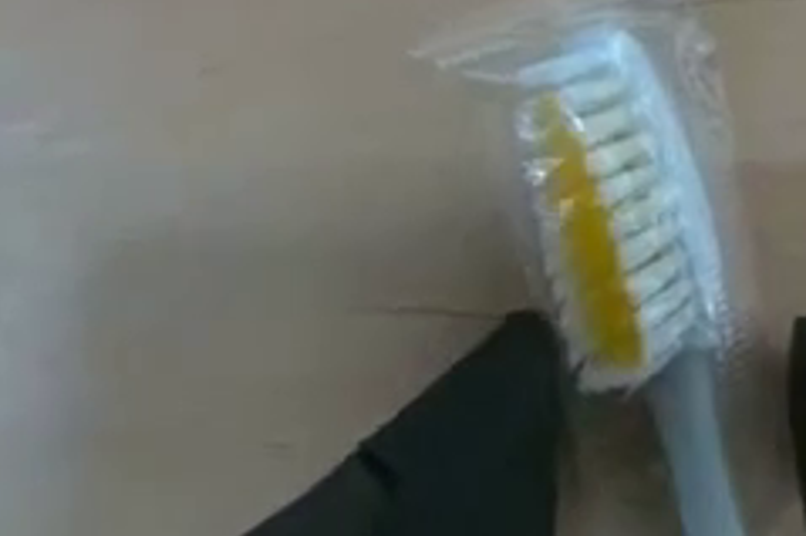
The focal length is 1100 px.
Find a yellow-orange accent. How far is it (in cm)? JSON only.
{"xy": [601, 294], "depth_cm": 9.0}
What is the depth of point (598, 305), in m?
0.090
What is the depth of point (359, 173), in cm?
10.0
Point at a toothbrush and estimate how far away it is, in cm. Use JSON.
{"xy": [608, 156], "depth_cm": 9.0}
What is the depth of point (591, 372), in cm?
9.2
